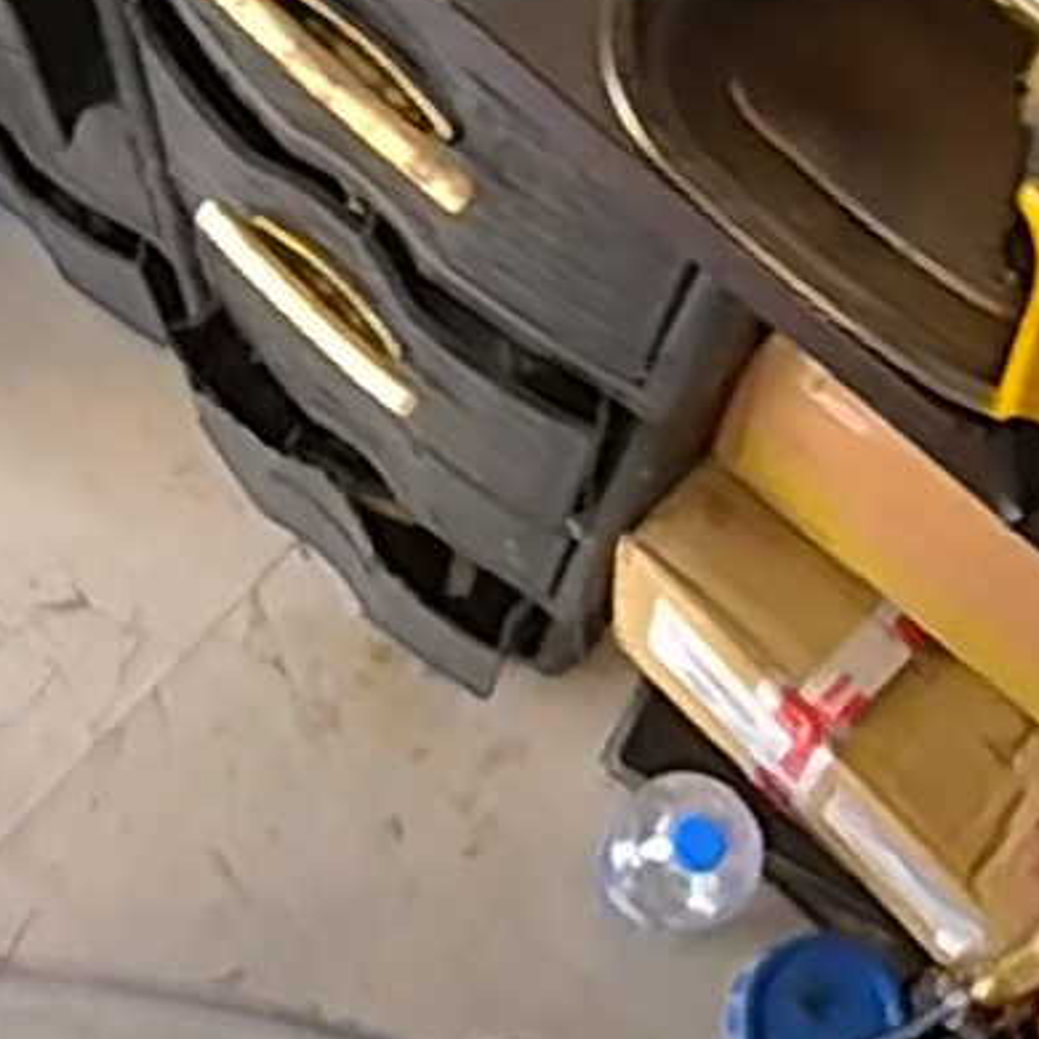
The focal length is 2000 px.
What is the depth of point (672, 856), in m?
1.202
